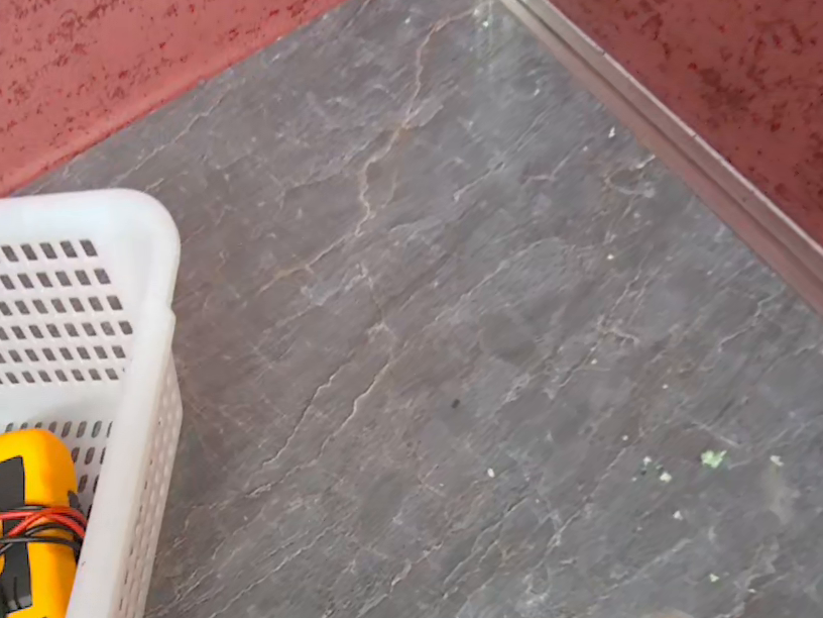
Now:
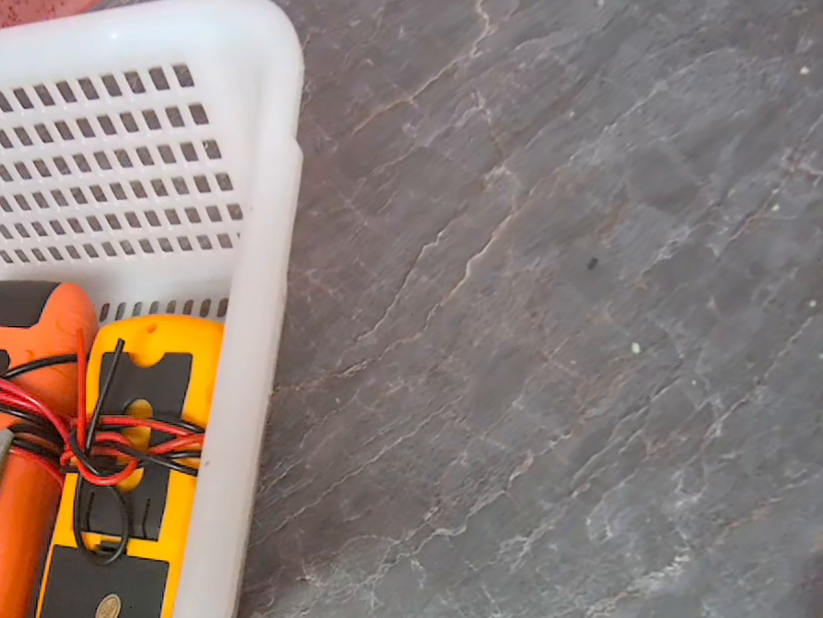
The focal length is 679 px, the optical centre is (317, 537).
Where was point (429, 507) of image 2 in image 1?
[324, 610]
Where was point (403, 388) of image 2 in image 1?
[301, 507]
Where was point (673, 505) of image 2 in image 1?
[524, 603]
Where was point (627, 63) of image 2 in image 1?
[478, 245]
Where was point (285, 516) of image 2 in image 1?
out of view
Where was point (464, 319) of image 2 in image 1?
[352, 448]
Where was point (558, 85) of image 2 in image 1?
[424, 260]
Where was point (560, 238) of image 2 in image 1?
[428, 383]
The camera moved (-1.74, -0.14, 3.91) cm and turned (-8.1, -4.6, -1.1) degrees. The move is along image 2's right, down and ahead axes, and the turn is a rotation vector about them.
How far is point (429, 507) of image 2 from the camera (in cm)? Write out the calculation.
Match in image 1: (324, 610)
Lens distortion: small
With the camera's turn undone = (324, 610) rotated by (8.1, 4.6, 1.1) degrees = (378, 514)
Disparity in x = 378 - 429 = -51 px
Pixels from centre = 378 - 317 = 61 px
Depth = (focal length * move right - pixels from centre * move ahead) / disparity = (679 * (-1.74) - 61 * 3.91) / (-51) = (-1181.46 - 238.51) / (-51) = -1419.97 / (-51) = 27.8 cm
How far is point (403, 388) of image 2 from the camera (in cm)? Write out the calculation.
Match in image 1: (301, 507)
Lens distortion: small, but non-square pixels can throw off triangulation
Depth ≈ 29.4 cm
